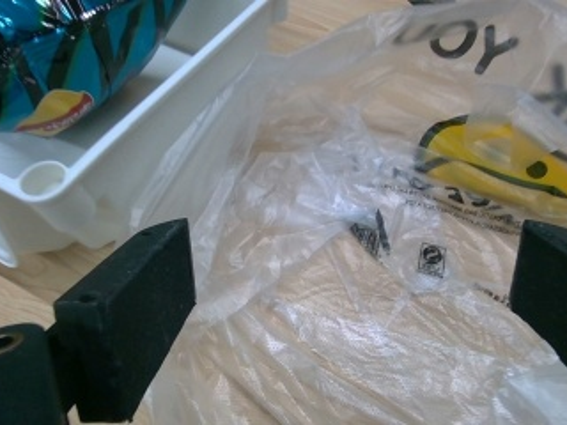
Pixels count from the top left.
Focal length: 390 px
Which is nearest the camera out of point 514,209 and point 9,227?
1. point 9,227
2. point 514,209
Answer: 1
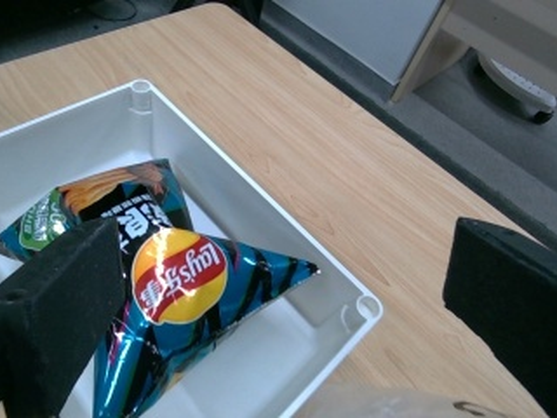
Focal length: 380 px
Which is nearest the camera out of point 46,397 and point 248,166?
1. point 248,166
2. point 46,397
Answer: 2
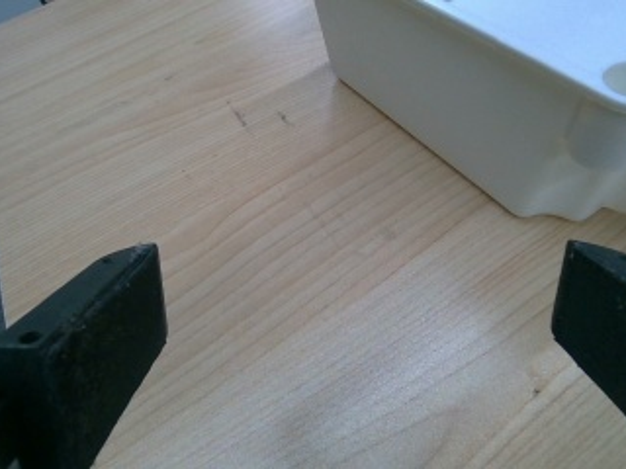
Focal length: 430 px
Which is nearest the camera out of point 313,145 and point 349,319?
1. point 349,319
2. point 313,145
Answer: 1
